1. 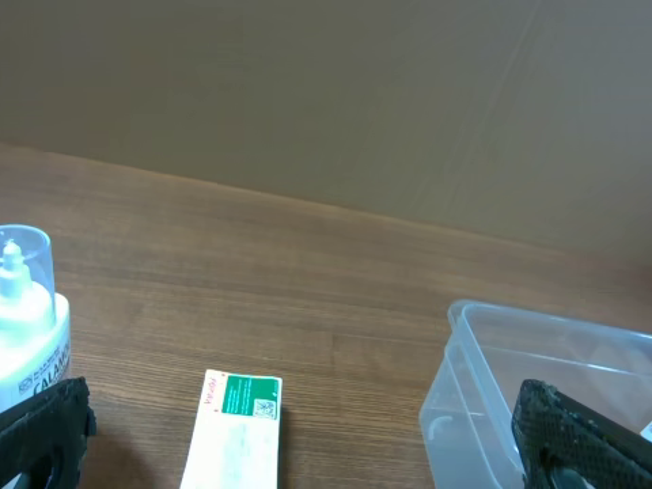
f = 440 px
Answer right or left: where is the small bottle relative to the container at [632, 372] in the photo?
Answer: left
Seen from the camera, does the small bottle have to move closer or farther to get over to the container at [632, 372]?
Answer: farther
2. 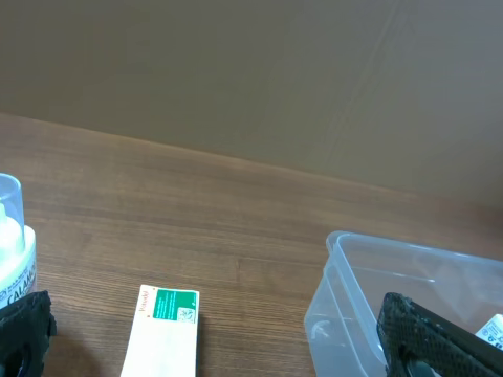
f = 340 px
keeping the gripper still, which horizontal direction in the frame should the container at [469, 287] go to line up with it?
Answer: left
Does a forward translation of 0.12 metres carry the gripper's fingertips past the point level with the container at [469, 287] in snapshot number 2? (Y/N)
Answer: N
